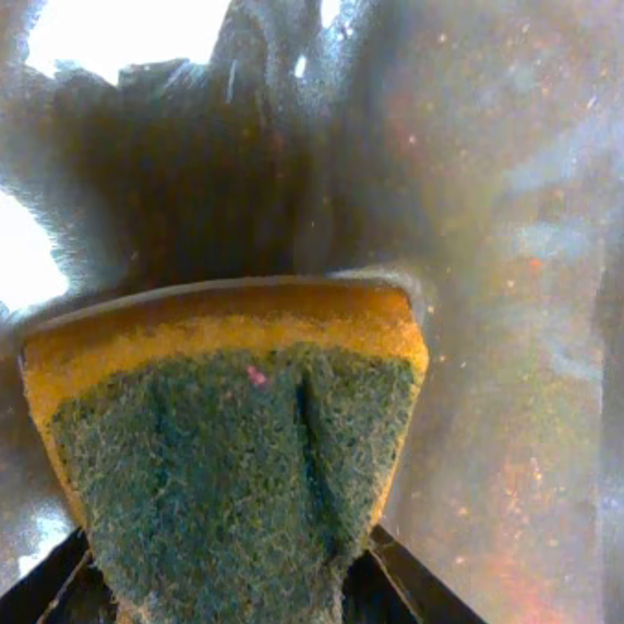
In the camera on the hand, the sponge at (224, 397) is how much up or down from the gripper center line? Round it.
In the wrist camera image, the vertical offset of the sponge from the gripper's pointing line is 0.04 metres up.
